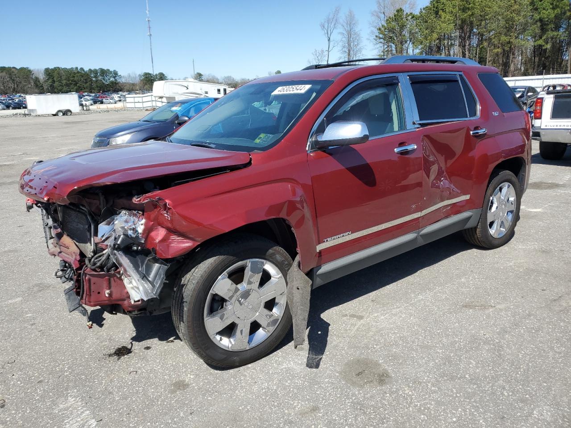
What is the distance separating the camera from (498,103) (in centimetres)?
459

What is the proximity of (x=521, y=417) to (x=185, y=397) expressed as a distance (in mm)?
1899

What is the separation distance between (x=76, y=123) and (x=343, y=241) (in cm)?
3248

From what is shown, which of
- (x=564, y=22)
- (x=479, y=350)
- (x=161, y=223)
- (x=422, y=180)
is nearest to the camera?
(x=161, y=223)

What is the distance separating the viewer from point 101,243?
2820 millimetres

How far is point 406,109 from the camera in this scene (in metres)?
3.67

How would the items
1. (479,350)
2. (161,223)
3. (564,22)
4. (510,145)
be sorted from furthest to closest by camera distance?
(564,22) > (510,145) > (479,350) > (161,223)

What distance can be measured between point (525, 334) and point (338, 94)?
2210 millimetres

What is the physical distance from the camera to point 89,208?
286 centimetres

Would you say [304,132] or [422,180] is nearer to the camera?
[304,132]

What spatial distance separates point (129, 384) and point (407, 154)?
103 inches

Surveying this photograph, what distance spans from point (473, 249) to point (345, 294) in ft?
6.14

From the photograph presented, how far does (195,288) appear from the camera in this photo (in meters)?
2.59

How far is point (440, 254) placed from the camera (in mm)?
4828

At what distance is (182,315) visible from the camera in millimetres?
2646

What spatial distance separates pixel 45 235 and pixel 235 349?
1.80 meters

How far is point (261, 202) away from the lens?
8.99 ft

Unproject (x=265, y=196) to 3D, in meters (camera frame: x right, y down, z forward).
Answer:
(-0.12, -0.11, 2.77)

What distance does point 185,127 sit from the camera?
409cm

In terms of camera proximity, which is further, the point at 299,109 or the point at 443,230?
the point at 443,230

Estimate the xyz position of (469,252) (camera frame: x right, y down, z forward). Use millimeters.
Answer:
(2006, 422, 4855)

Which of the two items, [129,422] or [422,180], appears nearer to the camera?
[129,422]

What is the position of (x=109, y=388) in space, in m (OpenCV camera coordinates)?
(-1.10, 1.09, 2.78)
